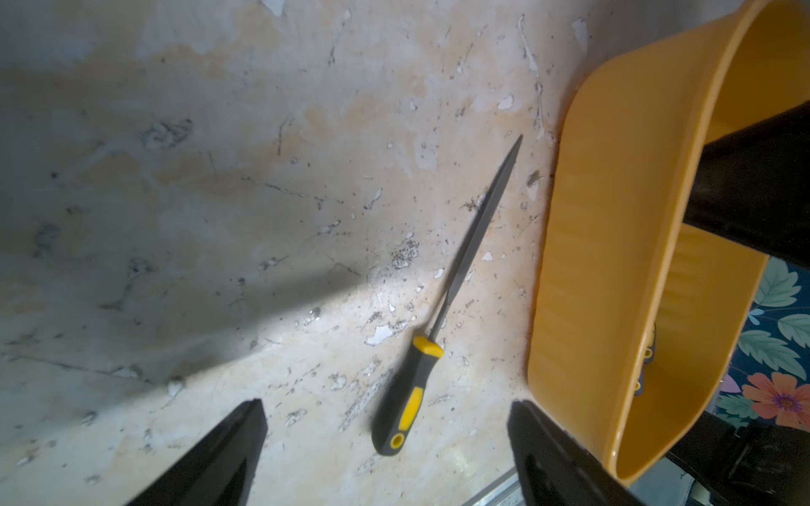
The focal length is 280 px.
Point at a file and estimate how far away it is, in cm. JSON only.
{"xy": [478, 228], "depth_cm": 15.2}
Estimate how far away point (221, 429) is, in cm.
7.2
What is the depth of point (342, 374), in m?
0.138
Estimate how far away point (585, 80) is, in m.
0.157
